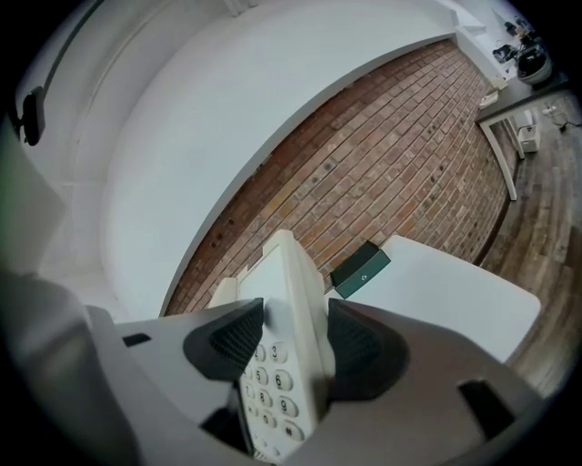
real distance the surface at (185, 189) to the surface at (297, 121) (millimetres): 618
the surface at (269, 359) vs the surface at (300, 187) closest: surface at (269, 359)
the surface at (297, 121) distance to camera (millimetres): 505
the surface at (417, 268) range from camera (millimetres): 349
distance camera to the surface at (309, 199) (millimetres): 628
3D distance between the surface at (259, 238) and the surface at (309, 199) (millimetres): 319
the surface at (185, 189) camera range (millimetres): 565
